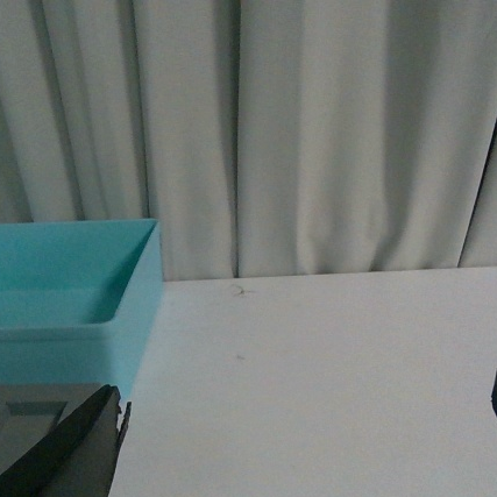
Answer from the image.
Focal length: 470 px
the rectangular-recess cube at (12, 437) distance (gripper tips)	319 mm.
